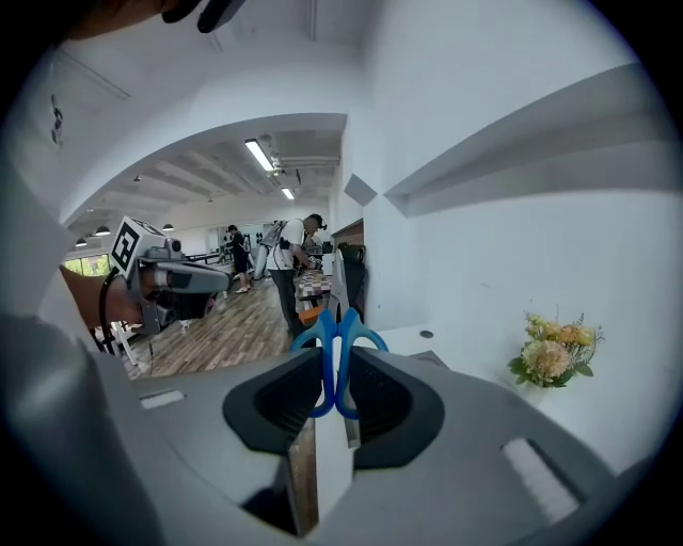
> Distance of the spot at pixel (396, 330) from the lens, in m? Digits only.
0.761
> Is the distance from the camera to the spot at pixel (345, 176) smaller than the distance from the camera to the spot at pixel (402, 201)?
No.
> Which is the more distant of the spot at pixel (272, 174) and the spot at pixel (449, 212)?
spot at pixel (272, 174)
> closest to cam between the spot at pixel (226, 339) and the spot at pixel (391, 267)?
spot at pixel (391, 267)
